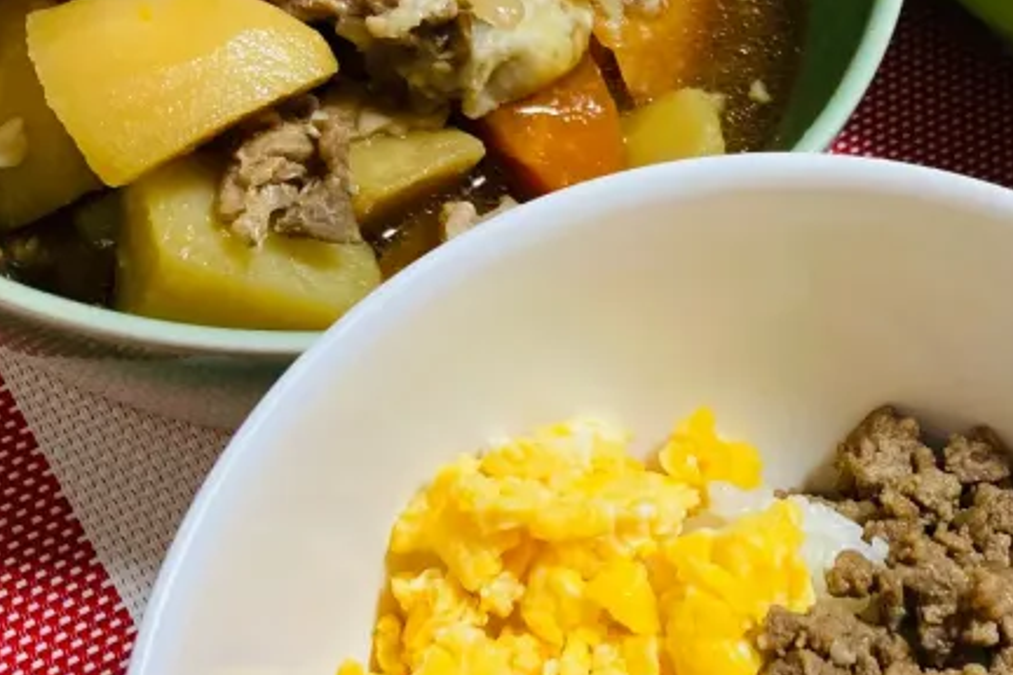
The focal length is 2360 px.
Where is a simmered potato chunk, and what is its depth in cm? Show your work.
Location: (167, 69)
Opposite edges: (43, 85), (329, 45)
Apparent size = sqrt((329 - 43)^2 + (85 - 45)^2) = 289 px
True size ≈ 4.3 cm
Depth = focal length * true size / apparent size = 2360 * 4.3 / 289 = 35.1 cm
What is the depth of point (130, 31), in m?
0.352
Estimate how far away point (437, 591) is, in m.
0.331
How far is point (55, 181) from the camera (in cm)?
35.9
